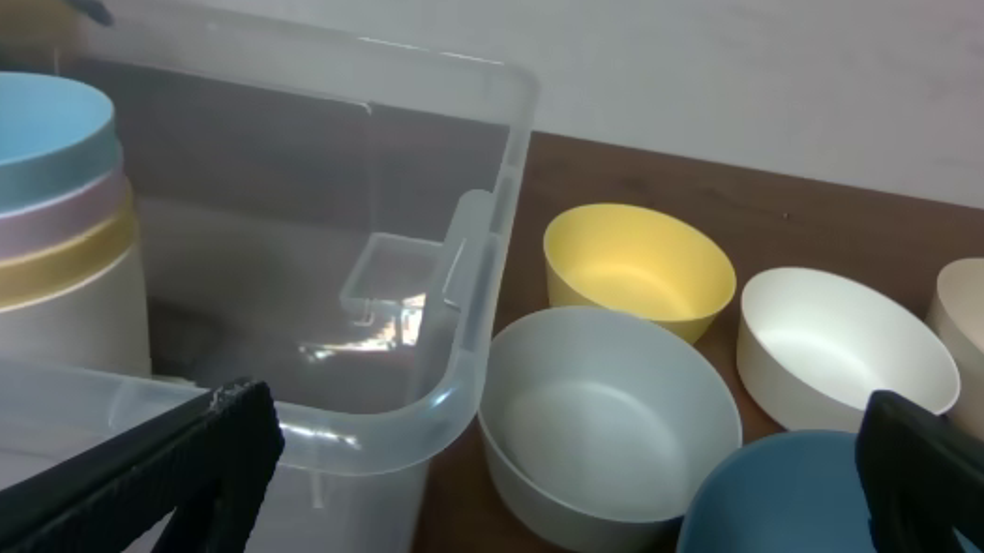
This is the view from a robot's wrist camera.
Question: Tell me the sideways distance I'd have to cover to line up with the yellow cup @ (636, 265). Use centimeters.
Answer: 5.2 cm to the right.

Question: Move the end effector until it points at the blue cup @ (42, 115) — how far in each direction, sideways and vertical (centimeters)?
Answer: 19.0 cm to the left; 1.2 cm up.

Question: how far is the hand from the container @ (325, 143) at the finger tips
Use centimeters.
Answer: 31.1 cm.

